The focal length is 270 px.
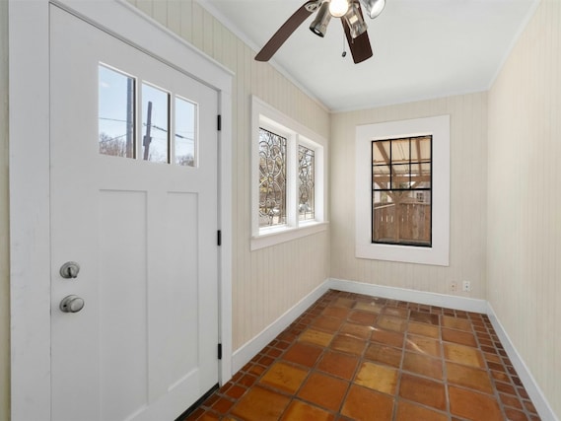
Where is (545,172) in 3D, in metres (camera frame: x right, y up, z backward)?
(1.60, 0.23, -1.57)

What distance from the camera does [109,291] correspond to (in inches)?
52.5

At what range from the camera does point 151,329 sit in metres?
1.52

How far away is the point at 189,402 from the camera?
1739 millimetres

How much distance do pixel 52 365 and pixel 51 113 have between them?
1.00 m

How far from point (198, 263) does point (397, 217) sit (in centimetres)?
285

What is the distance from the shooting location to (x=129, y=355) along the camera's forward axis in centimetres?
142

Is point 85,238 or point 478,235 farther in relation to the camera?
point 478,235

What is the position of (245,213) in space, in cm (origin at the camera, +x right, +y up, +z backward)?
(-27, -2, -223)

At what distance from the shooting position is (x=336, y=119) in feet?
12.8

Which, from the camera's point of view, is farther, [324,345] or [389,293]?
[389,293]

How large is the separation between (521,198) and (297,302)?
2255 millimetres

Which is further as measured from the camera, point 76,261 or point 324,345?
point 324,345

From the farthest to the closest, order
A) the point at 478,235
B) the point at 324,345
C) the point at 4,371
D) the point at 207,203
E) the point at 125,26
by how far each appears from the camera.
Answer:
the point at 478,235, the point at 324,345, the point at 207,203, the point at 125,26, the point at 4,371

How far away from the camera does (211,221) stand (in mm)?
1883

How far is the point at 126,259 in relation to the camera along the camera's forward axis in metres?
1.39

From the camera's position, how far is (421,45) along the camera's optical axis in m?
2.25

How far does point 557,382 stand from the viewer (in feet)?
4.65

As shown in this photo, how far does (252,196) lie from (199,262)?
73 centimetres

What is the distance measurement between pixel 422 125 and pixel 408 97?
0.39 m

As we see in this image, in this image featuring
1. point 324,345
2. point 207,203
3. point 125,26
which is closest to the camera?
point 125,26

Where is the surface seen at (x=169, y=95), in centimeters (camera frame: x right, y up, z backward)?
(-63, 66, -159)

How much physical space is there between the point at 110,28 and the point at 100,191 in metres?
0.75
